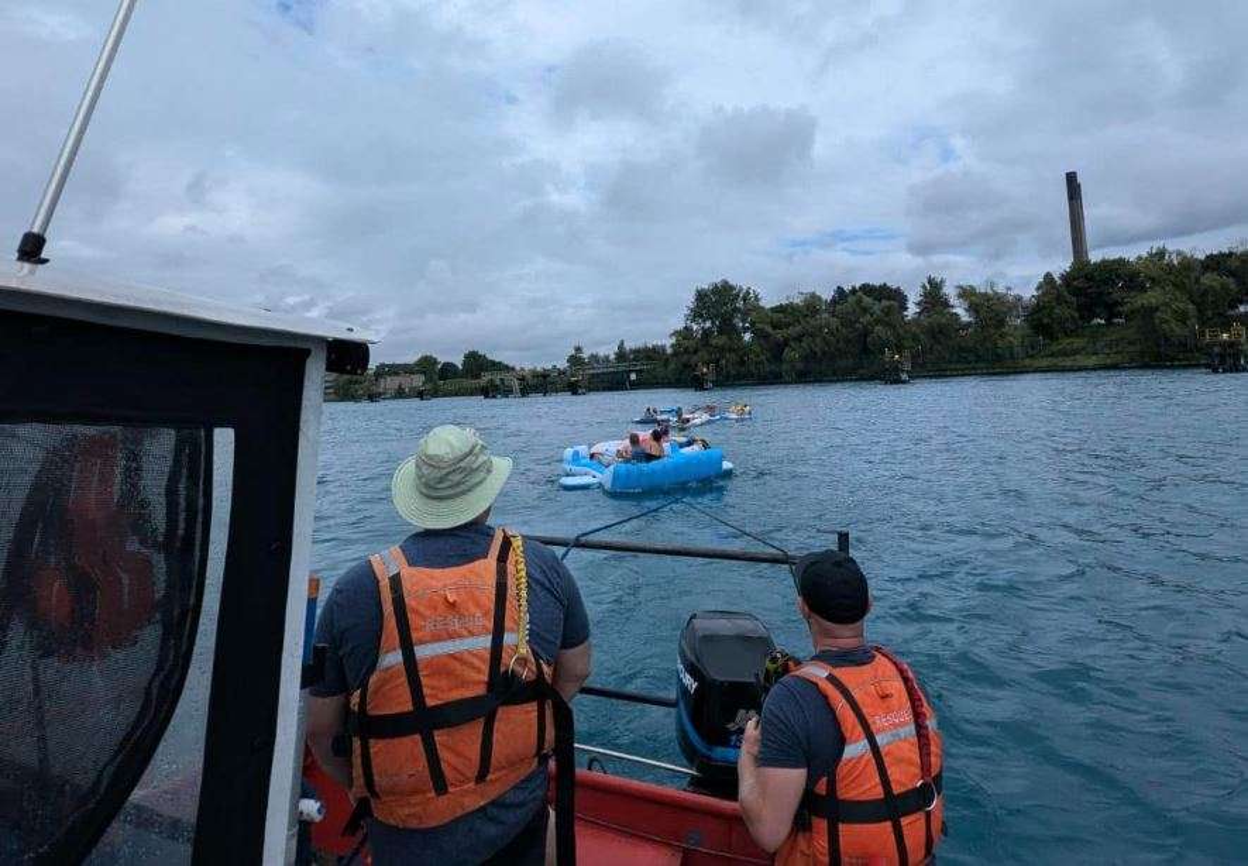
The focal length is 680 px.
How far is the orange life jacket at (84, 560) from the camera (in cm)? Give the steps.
Opposite edges: (92, 434), (92, 656)
True size ≈ 39.6 cm
Size in pixels = 656 - 434 = 222 px
Distance = focal length · true size / size in pixels = 680 · 39.6 / 222 = 121.3 cm
